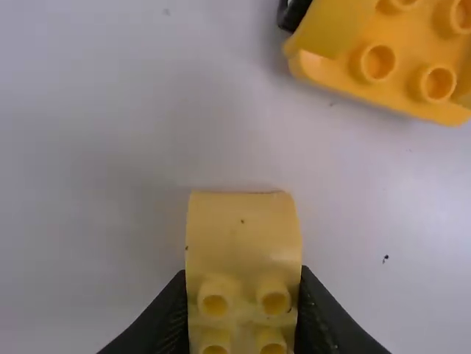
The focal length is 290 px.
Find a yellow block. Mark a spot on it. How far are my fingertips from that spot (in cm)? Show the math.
Where the fingertips would meet: at (243, 284), depth: about 9.5 cm
Yellow block: at (243, 258), depth: about 7.2 cm
Ahead = object depth - fingertip depth = 7.2 - 9.5 = -2.3 cm
Right of the fingertips: about 0.0 cm
Down from the fingertips: about -1.5 cm
Total distance = sqrt(ahead^2 + right^2 + down^2) = sqrt((-2.3)^2 + 0.0^2 + (-1.5)^2) = 2.7 cm
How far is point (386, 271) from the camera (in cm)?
10.8
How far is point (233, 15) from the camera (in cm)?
7.8
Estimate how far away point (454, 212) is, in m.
0.10
